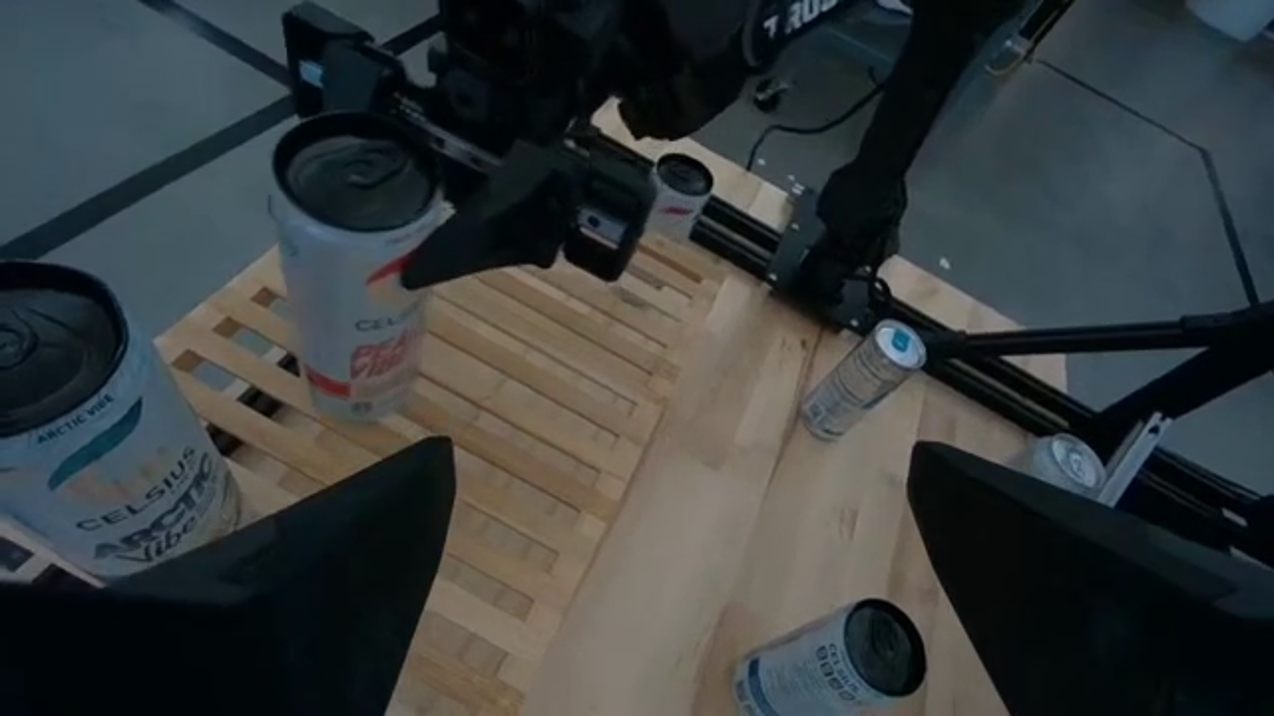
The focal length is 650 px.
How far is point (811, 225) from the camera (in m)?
0.809
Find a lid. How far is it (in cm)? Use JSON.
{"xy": [64, 337], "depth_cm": 16.6}
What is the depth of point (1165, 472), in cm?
77.9
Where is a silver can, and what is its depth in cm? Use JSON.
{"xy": [882, 360], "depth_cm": 56.7}
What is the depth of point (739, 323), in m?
0.717
